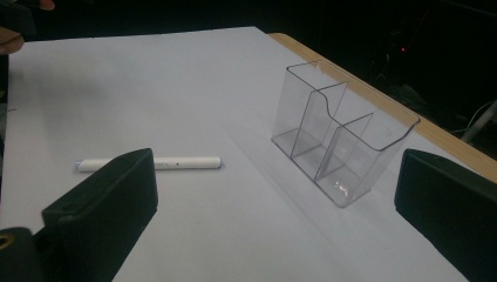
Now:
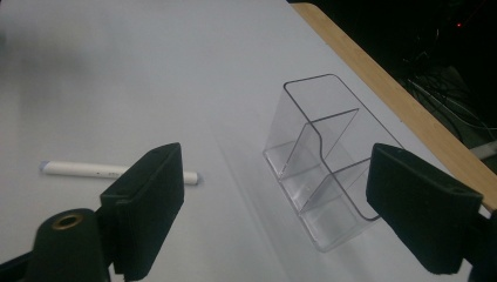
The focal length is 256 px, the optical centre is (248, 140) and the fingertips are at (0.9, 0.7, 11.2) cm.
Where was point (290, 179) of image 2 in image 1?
[300, 156]
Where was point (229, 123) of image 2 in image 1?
[236, 121]
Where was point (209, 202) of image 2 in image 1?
[233, 181]
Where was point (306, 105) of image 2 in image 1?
[308, 79]
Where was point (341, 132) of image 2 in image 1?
[340, 97]
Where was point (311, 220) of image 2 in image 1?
[326, 184]
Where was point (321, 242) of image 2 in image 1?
[339, 200]
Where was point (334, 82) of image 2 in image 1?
[325, 65]
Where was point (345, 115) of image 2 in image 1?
[340, 86]
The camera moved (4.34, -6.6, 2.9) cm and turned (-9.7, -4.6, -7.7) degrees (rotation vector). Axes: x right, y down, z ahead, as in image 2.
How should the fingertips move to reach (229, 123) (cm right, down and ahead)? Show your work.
In image 1: (236, 121)
Lens distortion: small
Corrected for the turn = (236, 121) rotated by (9.7, 4.6, 7.7) degrees = (262, 76)
Parallax in y = 76 − 123 = -47 px
Pixels from centre = 76 − 140 = -64 px
Depth = (focal length × move down − pixels from centre × move ahead) ÷ parallax = (256 × (-6.6) − (-64) × 2.9) ÷ (-47) = (-1689.6 − (-185.6)) ÷ (-47) = -1504 ÷ (-47) = 32.0 cm
Right of the camera = (x − centre x) × depth ÷ focal length = (229 − 248) × 32.0 ÷ 256 = -2.4 cm
Down from the camera = (y − centre y) × depth ÷ focal length = (123 − 140) × 32.0 ÷ 256 = -2.1 cm
From the fingertips = (right, down, depth) − fingertips = (-2.4, -2.1, 32.0) − (0.9, 0.7, 11.2) = (-3.3, -2.8, 20.8) cm
Is that point where the fingertips would close? no
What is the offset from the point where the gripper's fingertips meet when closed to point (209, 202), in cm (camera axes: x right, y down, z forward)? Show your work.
In image 1: (233, 181)
Lens distortion: small
Corrected for the turn = (233, 181) rotated by (9.7, 4.6, 7.7) degrees = (251, 136)
Parallax in y = 136 − 202 = -66 px
Pixels from centre = 136 − 140 = -4 px
Depth = (focal length × move down − pixels from centre × move ahead) ÷ parallax = (256 × (-6.6) − (-4) × 2.9) ÷ (-66) = (-1689.6 − (-11.6)) ÷ (-66) = -1678 ÷ (-66) = 25.4 cm
Right of the camera = (x − centre x) × depth ÷ focal length = (209 − 248) × 25.4 ÷ 256 = -3.9 cm
Down from the camera = (y − centre y) × depth ÷ focal length = (202 − 140) × 25.4 ÷ 256 = 6.2 cm
From the fingertips = (right, down, depth) − fingertips = (-3.9, 6.2, 25.4) − (0.9, 0.7, 11.2) = (-4.8, 5.5, 14.2) cm
Is that point where the fingertips would close? no
